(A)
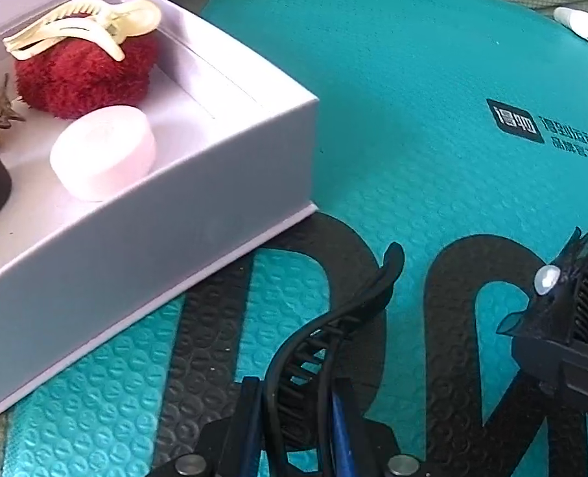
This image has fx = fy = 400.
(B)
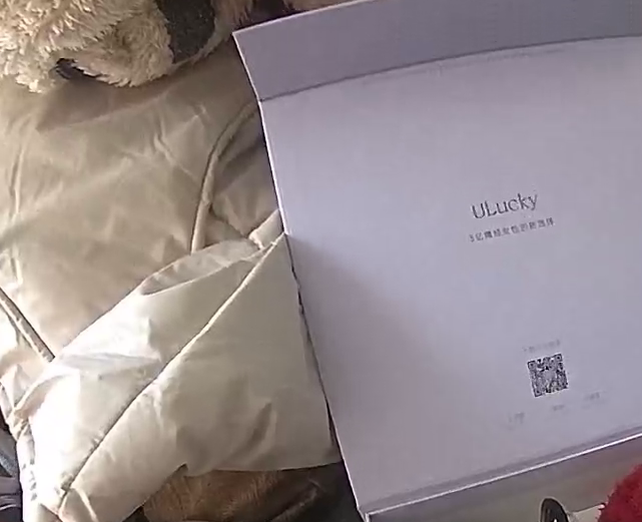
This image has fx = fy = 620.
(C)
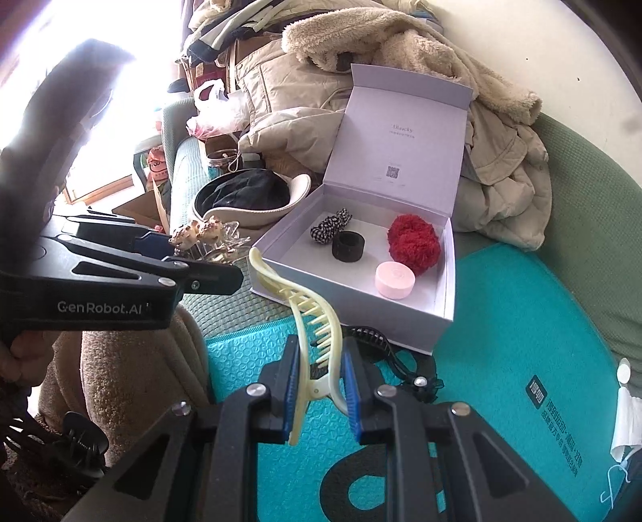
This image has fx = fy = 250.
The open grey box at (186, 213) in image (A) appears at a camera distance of 142 millimeters.
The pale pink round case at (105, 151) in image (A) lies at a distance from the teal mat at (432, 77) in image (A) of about 244 millimeters.
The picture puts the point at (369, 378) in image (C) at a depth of 85 millimeters.
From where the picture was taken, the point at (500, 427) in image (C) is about 173 millimeters away.
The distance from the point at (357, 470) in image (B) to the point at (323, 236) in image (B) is 136 millimeters.
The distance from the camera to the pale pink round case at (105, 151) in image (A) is 182 millimeters.
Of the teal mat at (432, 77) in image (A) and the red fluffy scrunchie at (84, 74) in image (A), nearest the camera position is the red fluffy scrunchie.
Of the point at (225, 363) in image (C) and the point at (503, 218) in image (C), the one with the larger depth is the point at (503, 218) in image (C).
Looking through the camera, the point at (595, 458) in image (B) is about 331 millimeters away.
